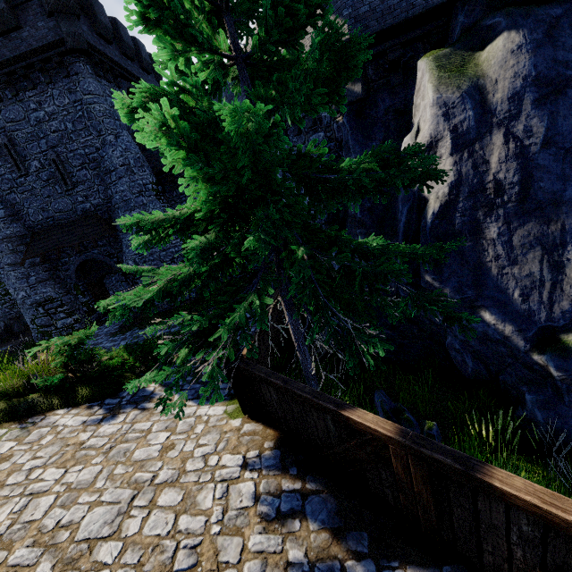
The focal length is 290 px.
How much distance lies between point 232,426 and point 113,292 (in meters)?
23.5

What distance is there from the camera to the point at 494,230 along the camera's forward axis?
5598mm

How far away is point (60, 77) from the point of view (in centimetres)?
1482

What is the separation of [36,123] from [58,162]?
208cm

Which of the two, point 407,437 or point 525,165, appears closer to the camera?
point 407,437

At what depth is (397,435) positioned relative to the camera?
2748 mm

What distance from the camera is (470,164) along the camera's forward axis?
5.77m

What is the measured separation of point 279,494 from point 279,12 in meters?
6.41

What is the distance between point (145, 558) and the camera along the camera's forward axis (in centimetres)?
320

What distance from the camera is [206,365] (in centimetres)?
369

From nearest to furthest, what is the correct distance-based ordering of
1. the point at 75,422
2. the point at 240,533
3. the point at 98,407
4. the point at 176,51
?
the point at 240,533 → the point at 176,51 → the point at 75,422 → the point at 98,407

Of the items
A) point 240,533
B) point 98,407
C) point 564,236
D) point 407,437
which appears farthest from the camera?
point 98,407

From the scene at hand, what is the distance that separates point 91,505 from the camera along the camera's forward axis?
3.85 metres

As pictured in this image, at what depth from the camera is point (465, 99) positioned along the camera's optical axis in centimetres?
578

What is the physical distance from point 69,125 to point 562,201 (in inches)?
828

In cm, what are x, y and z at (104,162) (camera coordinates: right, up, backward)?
(-1021, 695, -1606)

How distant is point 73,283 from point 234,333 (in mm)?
19544

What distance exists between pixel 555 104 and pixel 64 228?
71.2ft

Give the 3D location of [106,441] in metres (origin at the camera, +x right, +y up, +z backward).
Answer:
(-3.17, -2.76, -5.06)

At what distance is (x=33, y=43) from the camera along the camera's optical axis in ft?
45.7

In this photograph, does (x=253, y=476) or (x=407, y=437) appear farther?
(x=253, y=476)

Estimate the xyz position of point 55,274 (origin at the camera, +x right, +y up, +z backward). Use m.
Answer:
(-14.82, 0.72, -18.42)

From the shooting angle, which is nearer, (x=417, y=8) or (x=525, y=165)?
(x=525, y=165)
